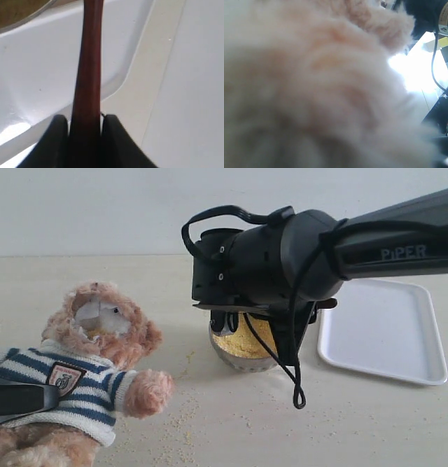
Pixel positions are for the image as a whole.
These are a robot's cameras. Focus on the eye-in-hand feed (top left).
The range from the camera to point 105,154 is 0.099 m.
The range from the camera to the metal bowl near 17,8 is 0.152 m.
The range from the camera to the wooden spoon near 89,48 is 0.108 m.
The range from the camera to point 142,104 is 0.680 m.
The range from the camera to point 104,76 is 0.431 m.
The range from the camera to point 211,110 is 0.606 m.
